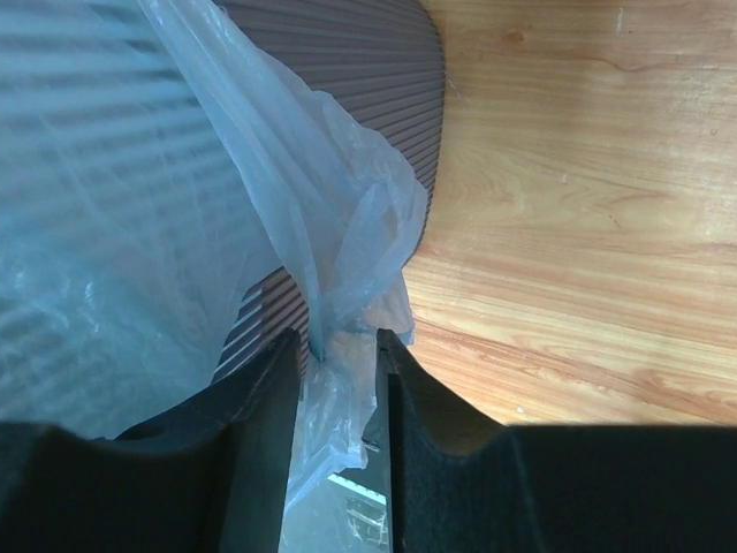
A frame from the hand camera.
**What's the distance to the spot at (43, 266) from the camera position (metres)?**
It's about 0.079 metres away.

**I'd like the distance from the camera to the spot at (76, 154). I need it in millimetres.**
Roughly 84 millimetres from the viewpoint.

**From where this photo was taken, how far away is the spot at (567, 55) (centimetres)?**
26.4 centimetres from the camera.

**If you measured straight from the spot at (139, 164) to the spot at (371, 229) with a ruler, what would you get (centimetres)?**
The distance is about 7.5 centimetres.

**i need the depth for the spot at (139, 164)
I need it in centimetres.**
About 9.6 centimetres.

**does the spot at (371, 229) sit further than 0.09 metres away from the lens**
yes

